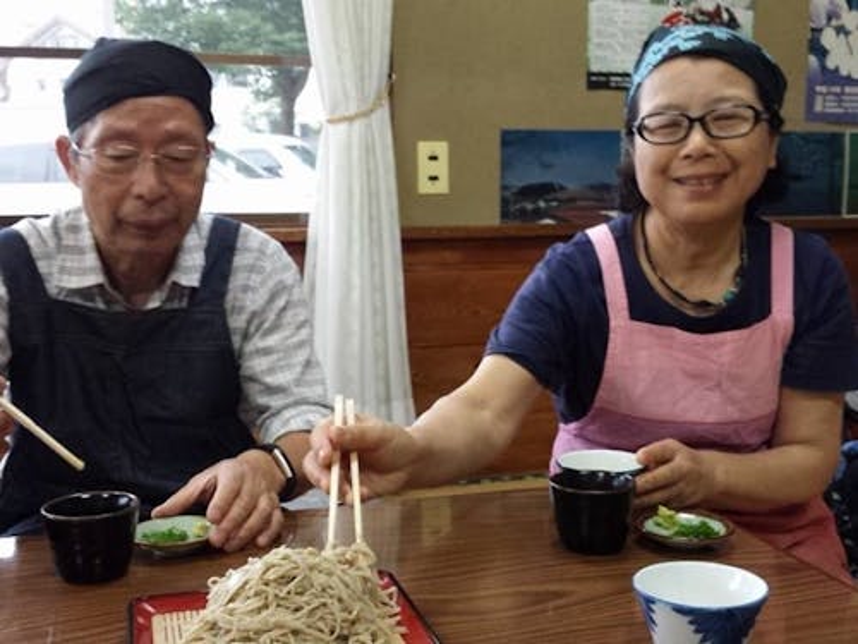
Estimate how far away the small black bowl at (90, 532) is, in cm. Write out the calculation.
Opposite edges: (41, 515), (139, 515)
True size ≈ 10.7 cm
Apparent size = 139 - 41 = 98 px
Focal length ≈ 950 px
Distance from the camera = focal length · true size / apparent size = 950 · 10.7 / 98 = 103.7 cm
